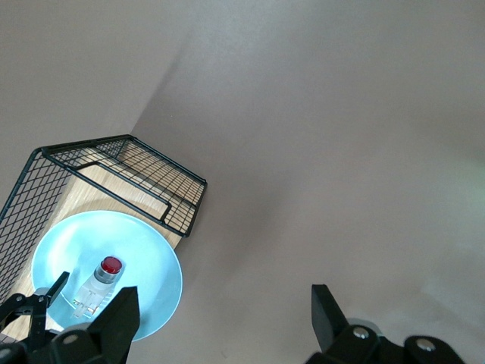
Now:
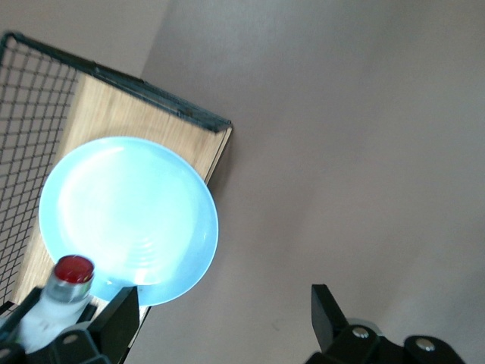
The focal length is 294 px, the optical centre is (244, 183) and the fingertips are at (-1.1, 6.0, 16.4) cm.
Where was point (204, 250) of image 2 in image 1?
[170, 300]
